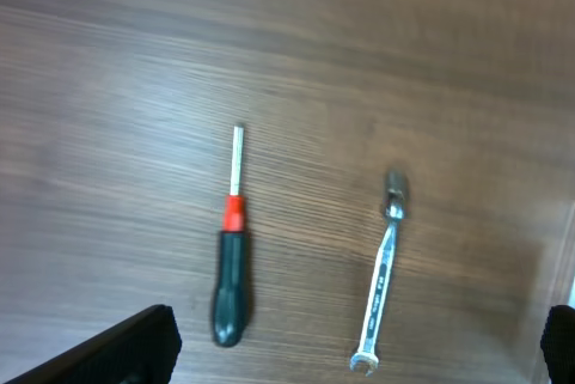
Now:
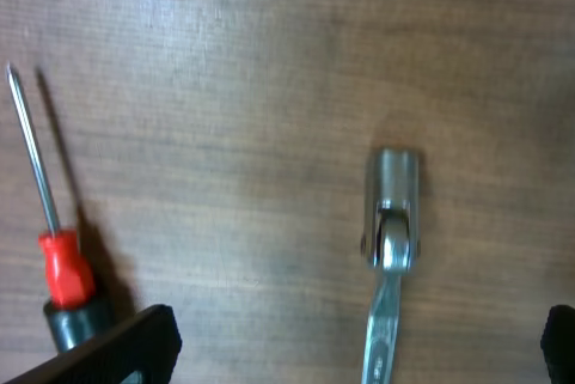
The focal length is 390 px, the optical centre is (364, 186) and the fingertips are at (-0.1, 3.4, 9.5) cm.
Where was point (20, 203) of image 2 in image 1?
[214, 183]
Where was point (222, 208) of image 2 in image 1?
[310, 196]
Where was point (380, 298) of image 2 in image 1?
[386, 236]
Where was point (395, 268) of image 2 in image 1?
[395, 217]
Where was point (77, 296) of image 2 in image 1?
[236, 227]
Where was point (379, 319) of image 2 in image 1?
[384, 251]
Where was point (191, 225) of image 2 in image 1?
[294, 203]
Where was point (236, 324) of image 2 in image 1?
[303, 262]
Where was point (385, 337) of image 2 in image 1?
[387, 262]
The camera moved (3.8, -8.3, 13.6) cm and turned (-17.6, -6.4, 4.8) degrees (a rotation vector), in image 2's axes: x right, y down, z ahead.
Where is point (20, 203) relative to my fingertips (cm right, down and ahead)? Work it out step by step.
Match in image 1: (214, 183)
Lens distortion: small
With the camera's turn undone = (214, 183) rotated by (17.6, 6.4, -4.8) degrees = (252, 73)
Shift in x = 252 - 20 = 232 px
Pixels from centre = 252 - 364 = -112 px
Depth = (focal length * move right - pixels from centre * move ahead) / shift = (390 * 3.8 - (-112) * 13.6) / 232 = (1482 - (-1523.2)) / 232 = 3005.2 / 232 = 13.0 cm
Right of the camera: about -11.7 cm
Down from the camera: about 0.6 cm
From the fingertips = (right, down, depth) - fingertips = (-11.7, 0.6, 13.0) - (-0.1, 3.4, 9.5) = (-11.6, -2.8, 3.5) cm
Between the fingers? no
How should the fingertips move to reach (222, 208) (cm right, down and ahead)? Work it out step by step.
Match in image 1: (310, 196)
Lens distortion: small
With the camera's turn undone = (310, 196) rotated by (17.6, 6.4, -4.8) degrees = (349, 77)
Shift in y = 77 - 208 = -131 px
Pixels from centre = 77 - 186 = -109 px
Depth = (focal length * move down - pixels from centre * move ahead) / shift = (390 * (-8.3) - (-109) * 13.6) / (-131) = (-3237 - (-1482.4)) / (-131) = -1754.6 / (-131) = 13.4 cm
Right of the camera = (x - centre x) * depth / focal length = (222 - 364) * 13.4 / 390 = -4.9 cm
Down from the camera = (y - centre y) * depth / focal length = (208 - 186) * 13.4 / 390 = 0.8 cm
From the fingertips = (right, down, depth) - fingertips = (-4.9, 0.8, 13.4) - (-0.1, 3.4, 9.5) = (-4.8, -2.6, 3.9) cm
Between the fingers? no
